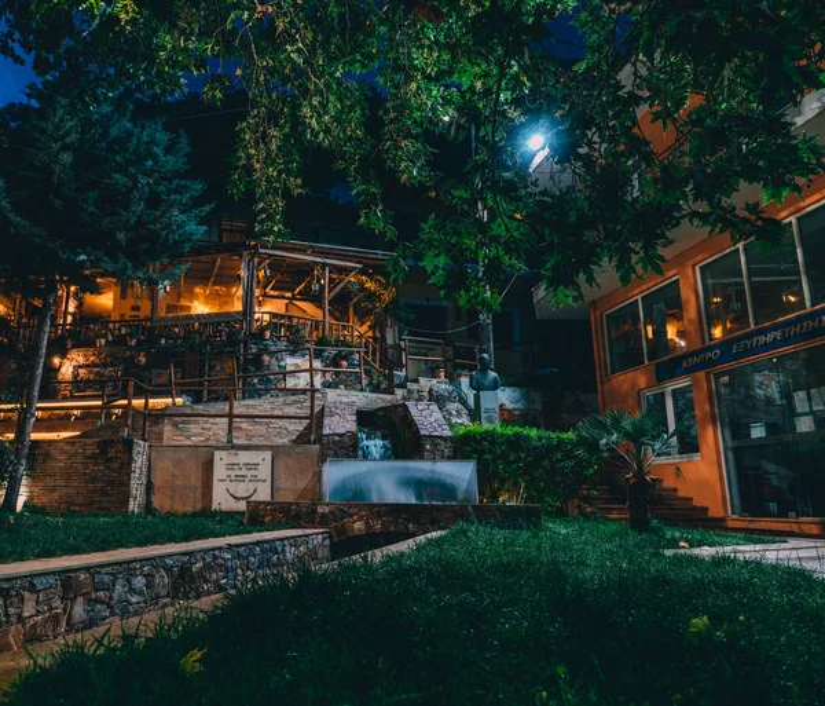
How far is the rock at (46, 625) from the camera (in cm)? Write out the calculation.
Edges: (25, 632), (66, 620)
Real size ≈ 34.5 cm
Size in pixels = √((66 − 25)² + (632 − 620)²) = 43 px
Focal length ≈ 600 px
Depth = focal length × real size / size in pixels = 600 × 34.5 / 43 = 481.4 cm
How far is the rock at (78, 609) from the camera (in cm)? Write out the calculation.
Edges: (79, 596), (77, 626)
Real size ≈ 25.6 cm
Size in pixels = √((79 − 77)² + (626 − 596)²) = 30 px
Depth = focal length × real size / size in pixels = 600 × 25.6 / 30 = 512.0 cm
